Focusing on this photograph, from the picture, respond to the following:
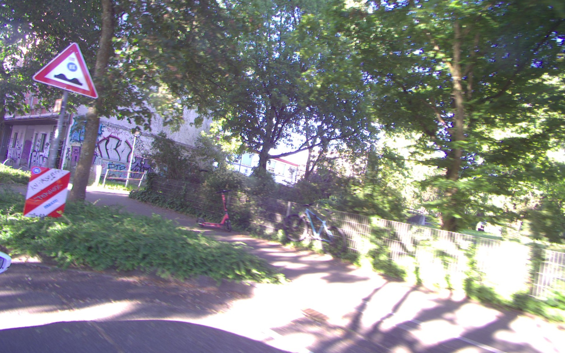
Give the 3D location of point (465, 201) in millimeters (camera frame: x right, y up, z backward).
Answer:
(4823, -432, -7712)

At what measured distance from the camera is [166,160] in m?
13.1

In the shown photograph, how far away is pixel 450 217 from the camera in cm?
756

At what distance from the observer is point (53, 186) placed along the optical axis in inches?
179

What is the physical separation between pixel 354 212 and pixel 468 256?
2997 millimetres

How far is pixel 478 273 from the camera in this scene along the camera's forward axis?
21.0 ft

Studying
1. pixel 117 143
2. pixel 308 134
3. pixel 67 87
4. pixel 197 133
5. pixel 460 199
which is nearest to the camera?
pixel 67 87

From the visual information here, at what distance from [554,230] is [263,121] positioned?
39.4 ft

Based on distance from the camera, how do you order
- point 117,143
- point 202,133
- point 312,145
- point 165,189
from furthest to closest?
point 202,133, point 117,143, point 312,145, point 165,189

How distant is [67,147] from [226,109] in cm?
1414

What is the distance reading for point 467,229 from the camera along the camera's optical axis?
8.07 metres

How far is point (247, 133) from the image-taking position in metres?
13.6

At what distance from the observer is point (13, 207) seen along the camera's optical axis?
517cm

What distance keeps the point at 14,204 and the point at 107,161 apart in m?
16.6

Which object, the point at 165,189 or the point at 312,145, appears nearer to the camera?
the point at 165,189

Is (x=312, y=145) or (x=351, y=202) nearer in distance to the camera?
(x=351, y=202)

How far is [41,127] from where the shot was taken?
2233 centimetres

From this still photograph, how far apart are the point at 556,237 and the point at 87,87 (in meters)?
10.9

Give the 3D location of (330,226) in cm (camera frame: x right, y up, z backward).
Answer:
(118, -102, -729)

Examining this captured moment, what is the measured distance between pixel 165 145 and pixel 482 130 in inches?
432

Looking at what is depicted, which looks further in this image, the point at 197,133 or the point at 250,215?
the point at 197,133

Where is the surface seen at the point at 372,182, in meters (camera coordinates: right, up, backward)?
(2.58, 0.06, -8.46)

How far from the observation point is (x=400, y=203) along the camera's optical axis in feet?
27.8
